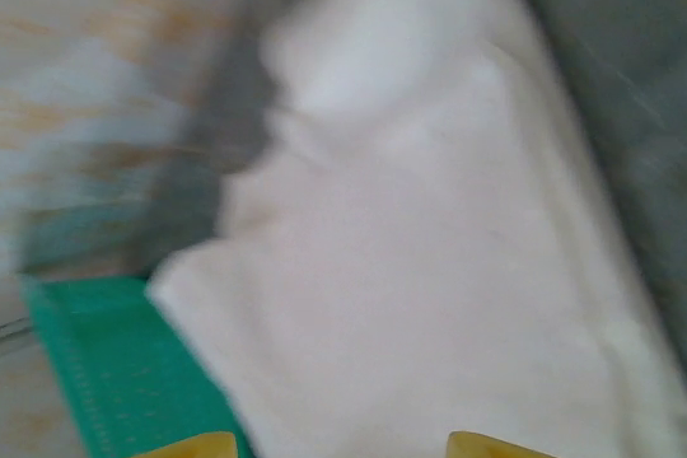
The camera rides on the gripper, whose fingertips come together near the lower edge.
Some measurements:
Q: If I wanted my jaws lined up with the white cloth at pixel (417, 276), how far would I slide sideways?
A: right 31 millimeters
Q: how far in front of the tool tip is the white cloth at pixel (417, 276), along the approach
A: 110 millimeters
